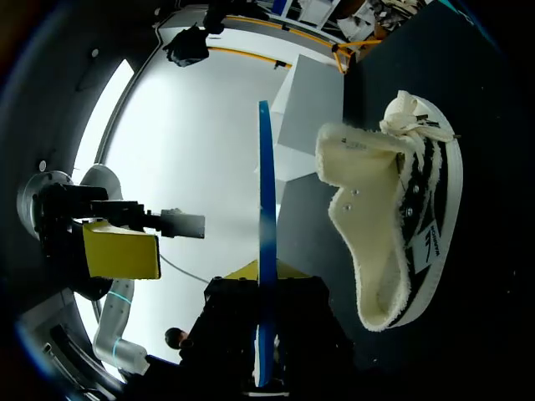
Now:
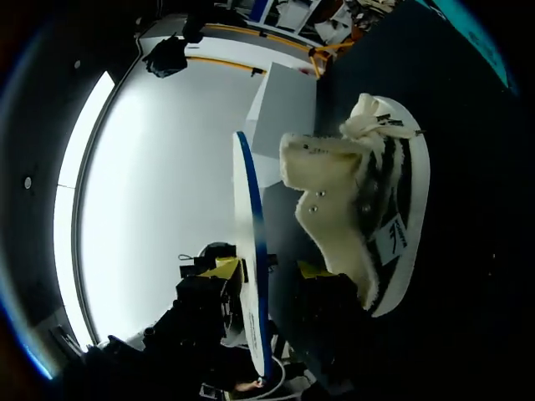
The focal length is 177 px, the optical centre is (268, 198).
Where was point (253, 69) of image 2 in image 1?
[276, 62]
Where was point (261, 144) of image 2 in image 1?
[287, 137]
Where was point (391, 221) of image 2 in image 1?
[428, 228]
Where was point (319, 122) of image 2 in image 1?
[346, 118]
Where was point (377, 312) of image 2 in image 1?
[401, 320]
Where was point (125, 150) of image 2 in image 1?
[143, 138]
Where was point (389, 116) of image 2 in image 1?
[426, 117]
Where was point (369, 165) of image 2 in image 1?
[413, 167]
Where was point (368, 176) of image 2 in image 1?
[412, 178]
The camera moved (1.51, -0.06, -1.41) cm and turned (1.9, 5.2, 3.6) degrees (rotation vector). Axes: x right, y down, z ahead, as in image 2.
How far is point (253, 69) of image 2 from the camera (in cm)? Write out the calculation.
Same point in image 1: (276, 62)
Lens distortion: too large to triangulate
Estimated depth ≈ 112.4 cm
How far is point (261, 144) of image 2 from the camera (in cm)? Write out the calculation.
Same point in image 1: (287, 137)
Lens distortion: small
With the camera's turn undone = (287, 137) rotated by (-1.9, -5.2, -3.6) degrees = (267, 143)
Disparity in x = 267 − 261 = 6 px, too small to triangulate
Estimated depth ≈ 35.9 cm
